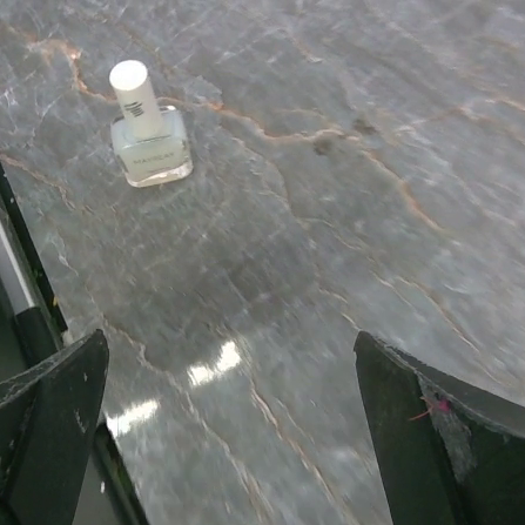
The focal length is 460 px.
(1) Does aligning the hand with the bottle involve moving right?
Options: Yes | No
Solution: No
(2) fingertips to the bottle, forward component along the gripper's pointing direction only?
Options: 10.6 centimetres | 15.4 centimetres | 7.3 centimetres
Solution: 10.6 centimetres
(3) Where's the white cap relative to the claw, left or right?
Options: right | left
Solution: left
(4) What is the projected distance from the fingertips to the white cap along the approach direction?
Options: 5.0 centimetres | 10.0 centimetres
Solution: 10.0 centimetres
